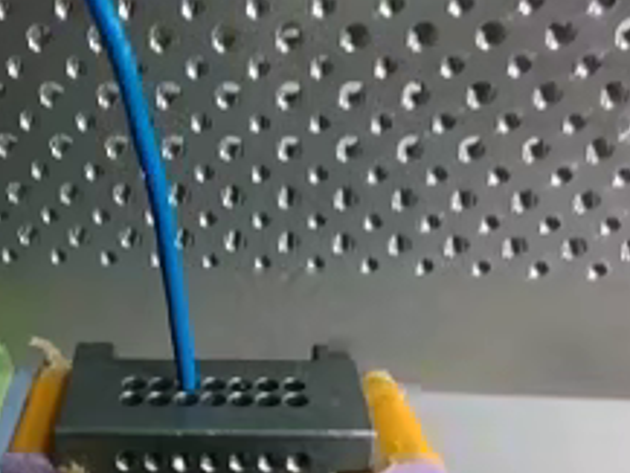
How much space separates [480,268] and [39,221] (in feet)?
0.547

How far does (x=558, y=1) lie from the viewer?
0.888 feet

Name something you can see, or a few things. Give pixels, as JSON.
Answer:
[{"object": "black connector", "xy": [210, 433]}, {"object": "blue cable", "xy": [146, 143]}]

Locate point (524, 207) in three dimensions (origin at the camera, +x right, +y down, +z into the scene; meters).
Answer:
(0.072, -0.010, 0.317)

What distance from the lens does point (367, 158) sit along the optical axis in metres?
0.304

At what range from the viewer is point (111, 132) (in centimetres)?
29.8

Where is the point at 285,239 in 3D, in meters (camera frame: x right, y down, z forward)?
(-0.011, 0.001, 0.329)

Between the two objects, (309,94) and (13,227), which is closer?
(309,94)

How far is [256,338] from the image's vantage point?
35.7 cm

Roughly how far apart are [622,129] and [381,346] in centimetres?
12.3

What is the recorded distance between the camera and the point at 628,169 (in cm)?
31.0

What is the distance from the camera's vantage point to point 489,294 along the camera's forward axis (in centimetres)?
34.1

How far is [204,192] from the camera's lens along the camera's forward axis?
0.313 metres

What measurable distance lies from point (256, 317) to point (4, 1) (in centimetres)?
15.3

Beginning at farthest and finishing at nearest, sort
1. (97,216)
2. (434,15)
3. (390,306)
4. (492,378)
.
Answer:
(492,378)
(390,306)
(97,216)
(434,15)

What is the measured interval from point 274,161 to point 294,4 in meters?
0.057

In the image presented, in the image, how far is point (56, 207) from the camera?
318 millimetres

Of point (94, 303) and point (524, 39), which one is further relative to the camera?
point (94, 303)
